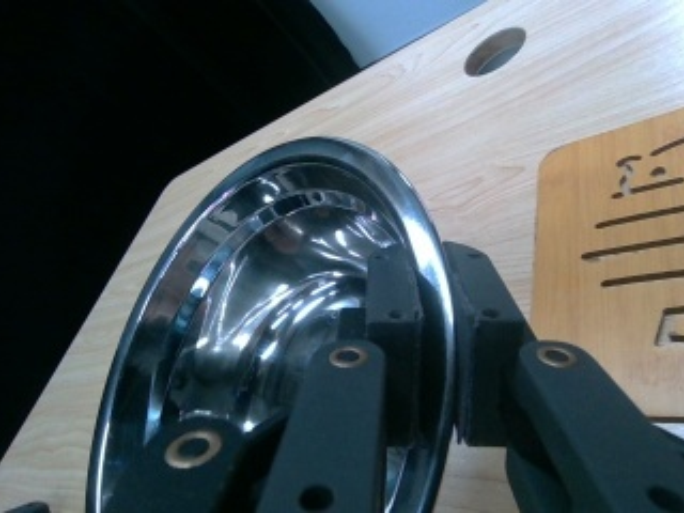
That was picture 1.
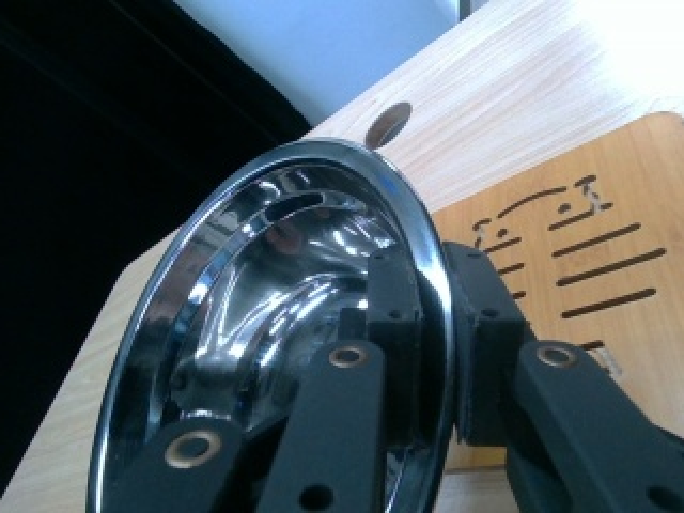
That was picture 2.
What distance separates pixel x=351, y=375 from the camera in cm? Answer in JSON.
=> {"value_cm": 6.9}
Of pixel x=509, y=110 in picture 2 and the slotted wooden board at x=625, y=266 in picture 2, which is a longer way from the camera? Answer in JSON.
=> {"value": "pixel x=509, y=110 in picture 2"}
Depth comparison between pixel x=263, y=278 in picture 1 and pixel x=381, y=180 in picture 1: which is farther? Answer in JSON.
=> {"value": "pixel x=263, y=278 in picture 1"}
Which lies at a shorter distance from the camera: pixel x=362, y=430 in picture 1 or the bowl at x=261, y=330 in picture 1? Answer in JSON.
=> {"value": "pixel x=362, y=430 in picture 1"}
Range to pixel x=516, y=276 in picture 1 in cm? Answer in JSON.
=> {"value_cm": 21.4}
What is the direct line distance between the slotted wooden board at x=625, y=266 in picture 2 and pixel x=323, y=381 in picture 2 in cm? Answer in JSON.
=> {"value_cm": 14.9}
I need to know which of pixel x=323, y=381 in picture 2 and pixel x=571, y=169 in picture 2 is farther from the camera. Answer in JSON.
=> {"value": "pixel x=571, y=169 in picture 2"}
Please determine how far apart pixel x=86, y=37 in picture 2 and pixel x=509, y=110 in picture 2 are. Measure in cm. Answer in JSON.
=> {"value_cm": 145.9}
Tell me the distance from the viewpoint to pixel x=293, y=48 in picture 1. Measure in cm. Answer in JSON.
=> {"value_cm": 151.5}
